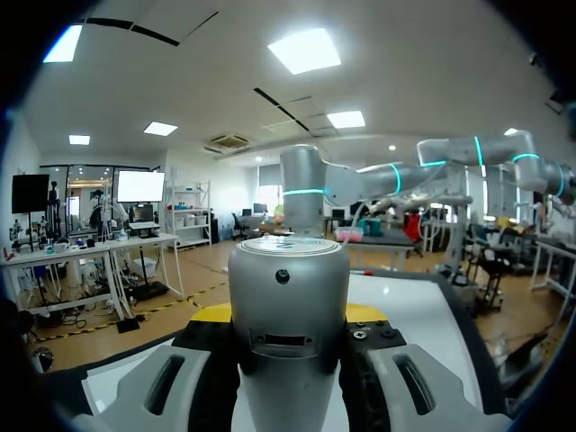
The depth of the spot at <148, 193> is 5.7 ft.
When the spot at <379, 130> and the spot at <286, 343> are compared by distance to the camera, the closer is the spot at <286, 343>.
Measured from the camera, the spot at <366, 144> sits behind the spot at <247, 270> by 12.5 ft.
